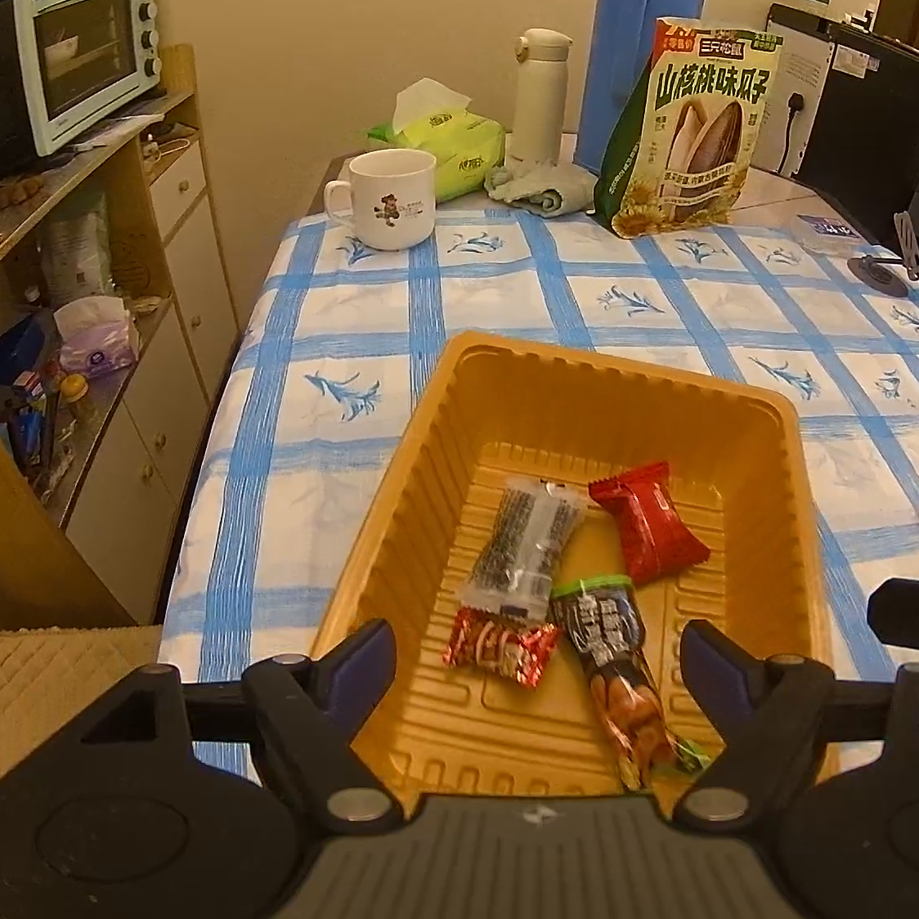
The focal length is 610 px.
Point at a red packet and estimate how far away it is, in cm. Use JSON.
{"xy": [656, 537], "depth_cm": 32.3}
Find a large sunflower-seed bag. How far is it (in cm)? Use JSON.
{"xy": [683, 139], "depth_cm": 53.8}
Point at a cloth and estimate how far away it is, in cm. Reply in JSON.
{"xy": [552, 190], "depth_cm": 59.5}
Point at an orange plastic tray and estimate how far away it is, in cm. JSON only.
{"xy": [502, 408], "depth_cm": 37.4}
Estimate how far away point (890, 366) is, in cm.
51.5
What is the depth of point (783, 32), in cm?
91.7
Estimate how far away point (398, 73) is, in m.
1.029
